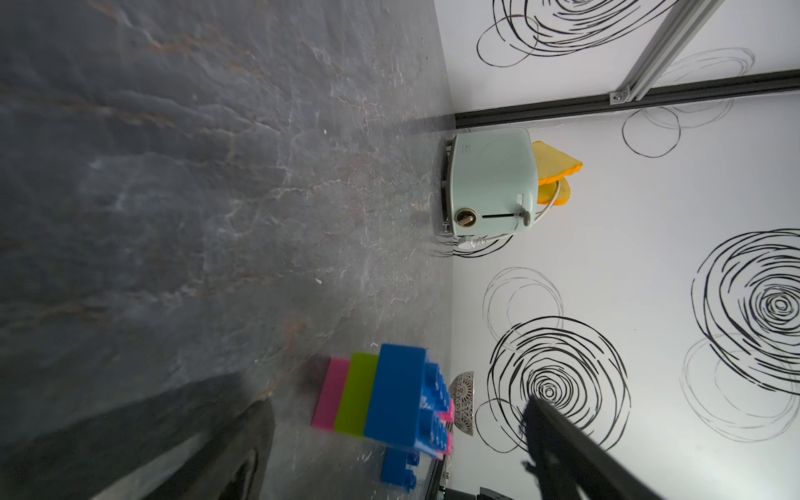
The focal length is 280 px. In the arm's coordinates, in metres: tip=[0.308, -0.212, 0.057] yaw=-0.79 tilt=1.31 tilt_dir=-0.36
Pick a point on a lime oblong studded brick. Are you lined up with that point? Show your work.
Lime oblong studded brick: pixel (354, 407)
Going straight down, the gripper lands at: (271, 388)
Error right in the image ≈ 0.020 m
Error up in the image ≈ -0.014 m
Image right, in the arm's axes = (cos(yaw), sin(yaw)) = (cos(-0.79), sin(-0.79)) = (0.704, -0.710)
Image up, in the arm's axes = (-sin(yaw), cos(yaw)) = (0.710, 0.704)
Move = error right · image right + error up · image up = 0.020 · (0.704, -0.710) + (-0.014) · (0.710, 0.704) = (0.004, -0.024) m
Goal = tip + move = (0.308, -0.212) + (0.004, -0.024) = (0.312, -0.236) m
Length of the move = √(0.004² + (-0.024)²) = 0.024 m
Lined up (within 0.02 m)? 0.024 ≥ 0.02, so no
